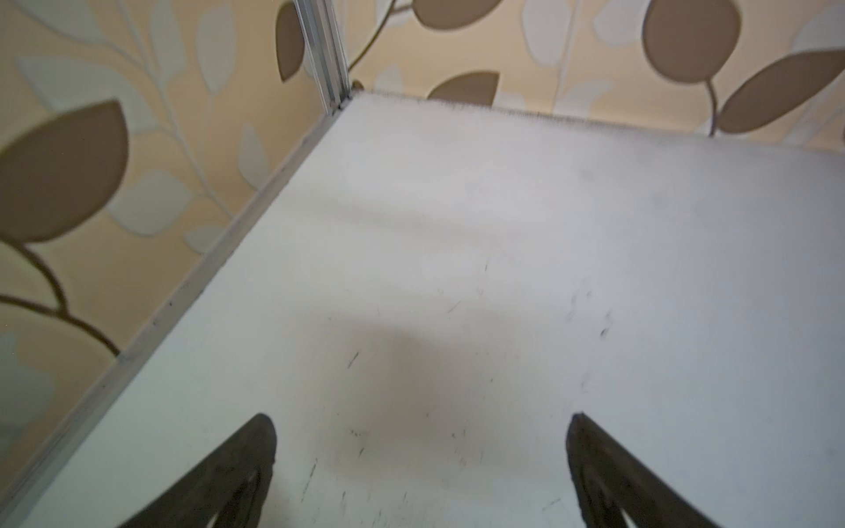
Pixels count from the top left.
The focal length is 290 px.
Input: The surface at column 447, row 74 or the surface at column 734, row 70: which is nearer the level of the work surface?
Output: The surface at column 447, row 74.
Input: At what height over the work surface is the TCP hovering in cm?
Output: 10.2 centimeters.
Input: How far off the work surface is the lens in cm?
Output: 20.8 centimeters.
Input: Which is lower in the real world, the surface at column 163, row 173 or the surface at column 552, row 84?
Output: The surface at column 552, row 84.
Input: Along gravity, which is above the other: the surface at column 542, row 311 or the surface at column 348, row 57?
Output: The surface at column 348, row 57.
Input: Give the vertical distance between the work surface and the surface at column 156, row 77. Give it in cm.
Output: 10.1 centimeters.
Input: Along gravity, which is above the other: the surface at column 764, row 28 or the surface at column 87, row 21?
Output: The surface at column 87, row 21.
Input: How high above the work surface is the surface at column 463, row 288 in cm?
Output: 0.0 centimeters.
